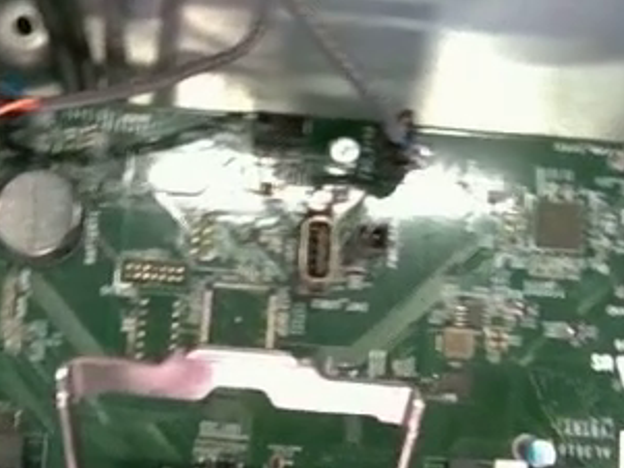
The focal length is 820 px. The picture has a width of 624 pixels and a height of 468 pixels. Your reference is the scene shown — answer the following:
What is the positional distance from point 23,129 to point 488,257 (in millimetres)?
115

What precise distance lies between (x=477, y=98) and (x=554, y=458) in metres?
0.09

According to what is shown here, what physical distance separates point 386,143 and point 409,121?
0.02 meters

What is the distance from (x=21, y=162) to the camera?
0.19 meters

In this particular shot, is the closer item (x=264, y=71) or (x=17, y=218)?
(x=17, y=218)

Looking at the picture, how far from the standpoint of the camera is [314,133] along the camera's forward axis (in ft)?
0.66

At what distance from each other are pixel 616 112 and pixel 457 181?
0.05 m

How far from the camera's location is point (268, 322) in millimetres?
190

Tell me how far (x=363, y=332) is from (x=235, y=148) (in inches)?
2.11

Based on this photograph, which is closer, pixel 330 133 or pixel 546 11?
pixel 330 133

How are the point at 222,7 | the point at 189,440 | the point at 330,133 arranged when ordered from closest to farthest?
1. the point at 189,440
2. the point at 330,133
3. the point at 222,7

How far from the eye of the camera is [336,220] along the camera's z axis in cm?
19.6

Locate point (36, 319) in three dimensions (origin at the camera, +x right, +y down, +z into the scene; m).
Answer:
(-0.064, 0.020, 0.186)

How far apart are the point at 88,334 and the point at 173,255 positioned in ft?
0.09

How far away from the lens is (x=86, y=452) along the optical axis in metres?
0.18

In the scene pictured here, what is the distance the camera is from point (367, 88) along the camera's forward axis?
0.722 feet

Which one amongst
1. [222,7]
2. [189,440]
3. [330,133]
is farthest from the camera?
[222,7]

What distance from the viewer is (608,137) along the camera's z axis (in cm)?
22.2

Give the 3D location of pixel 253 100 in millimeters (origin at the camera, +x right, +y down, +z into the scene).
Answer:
(-15, -34, 217)

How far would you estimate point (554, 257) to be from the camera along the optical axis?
20.0 cm

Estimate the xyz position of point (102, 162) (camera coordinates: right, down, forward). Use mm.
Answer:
(-50, -17, 196)

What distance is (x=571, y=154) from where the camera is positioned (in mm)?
206
